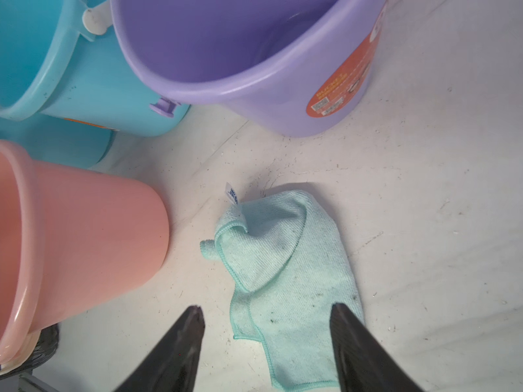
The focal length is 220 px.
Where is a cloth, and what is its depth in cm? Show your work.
Position in the image: (287, 271)
Opposite edges: (230, 305), (348, 261)
Size in pixels = √((348 − 230)² + (305 − 261)²) = 126 px
Actual size ≈ 16.4 cm
Depth = focal length × actual size ÷ size in pixels = 220 × 16.4 ÷ 126 = 28.6 cm
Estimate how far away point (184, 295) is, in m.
0.34
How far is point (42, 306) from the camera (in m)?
0.21
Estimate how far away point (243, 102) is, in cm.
14.4
